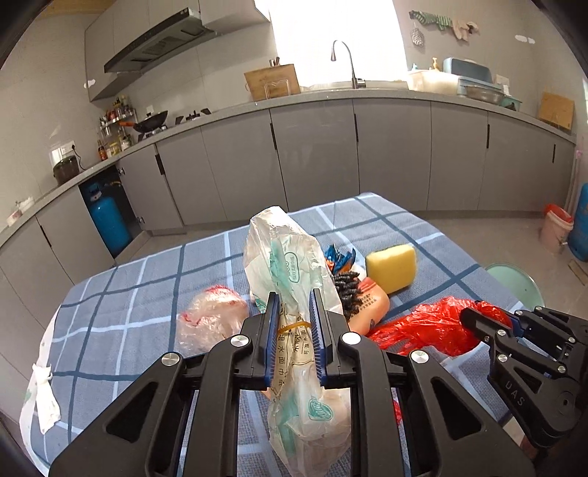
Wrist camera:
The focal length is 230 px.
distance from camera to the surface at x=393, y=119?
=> 945 millimeters
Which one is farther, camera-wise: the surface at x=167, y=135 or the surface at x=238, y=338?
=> the surface at x=167, y=135
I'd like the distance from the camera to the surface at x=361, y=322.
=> 207 millimeters
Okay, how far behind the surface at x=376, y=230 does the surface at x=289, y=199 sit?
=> 905 millimeters
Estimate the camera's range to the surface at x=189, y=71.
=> 1357 millimeters
